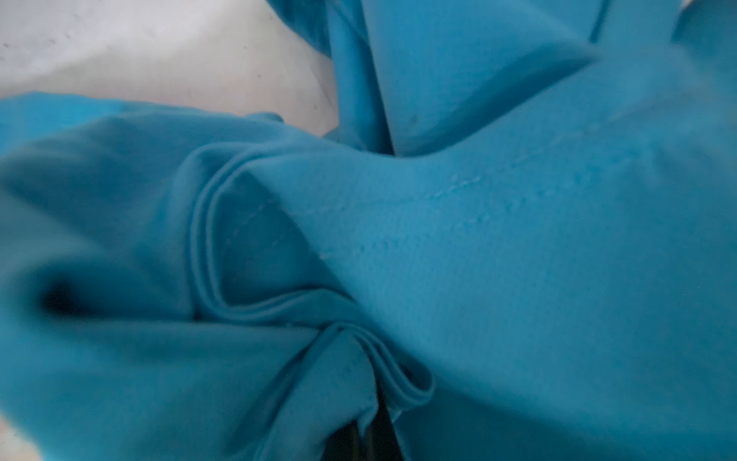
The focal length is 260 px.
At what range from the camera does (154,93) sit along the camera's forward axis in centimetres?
10.0

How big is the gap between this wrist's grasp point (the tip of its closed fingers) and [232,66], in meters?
0.122

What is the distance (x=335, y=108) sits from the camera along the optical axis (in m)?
0.096

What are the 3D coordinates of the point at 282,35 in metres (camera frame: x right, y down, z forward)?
(-0.028, -0.070, 0.093)

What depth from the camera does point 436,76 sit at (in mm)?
61

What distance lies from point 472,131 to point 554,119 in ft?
0.052

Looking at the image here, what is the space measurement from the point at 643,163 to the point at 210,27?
0.131 m

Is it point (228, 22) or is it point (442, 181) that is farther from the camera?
point (228, 22)

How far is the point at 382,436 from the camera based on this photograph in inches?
2.60

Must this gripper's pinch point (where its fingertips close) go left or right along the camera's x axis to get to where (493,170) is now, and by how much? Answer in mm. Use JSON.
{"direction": "right", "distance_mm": 28}

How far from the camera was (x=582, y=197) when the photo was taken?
0.049 metres

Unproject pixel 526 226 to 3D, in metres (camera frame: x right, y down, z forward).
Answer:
(0.033, -0.003, 0.051)

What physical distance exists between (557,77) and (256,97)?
94mm

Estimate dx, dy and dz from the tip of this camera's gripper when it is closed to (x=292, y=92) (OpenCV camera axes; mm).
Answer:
(-25, -103, 2)

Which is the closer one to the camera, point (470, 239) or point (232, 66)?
point (470, 239)

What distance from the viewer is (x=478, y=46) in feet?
0.191

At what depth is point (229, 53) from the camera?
96mm

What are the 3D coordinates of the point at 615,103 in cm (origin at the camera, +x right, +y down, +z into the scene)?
(4.7, -2.4, 4.8)

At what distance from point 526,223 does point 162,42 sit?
0.441 ft

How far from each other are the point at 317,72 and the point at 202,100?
0.150ft

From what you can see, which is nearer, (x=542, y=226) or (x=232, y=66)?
(x=542, y=226)

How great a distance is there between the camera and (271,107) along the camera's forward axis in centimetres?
9.8

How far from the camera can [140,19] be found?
96 millimetres

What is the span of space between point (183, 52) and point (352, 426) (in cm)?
13.3
